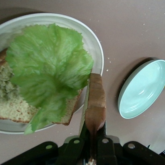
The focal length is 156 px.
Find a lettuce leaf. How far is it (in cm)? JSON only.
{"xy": [48, 66], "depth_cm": 21.6}
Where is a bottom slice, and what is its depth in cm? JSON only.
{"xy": [0, 96], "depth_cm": 20.6}
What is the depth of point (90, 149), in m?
0.13
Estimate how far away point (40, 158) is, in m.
0.10
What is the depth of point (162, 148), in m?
1.19
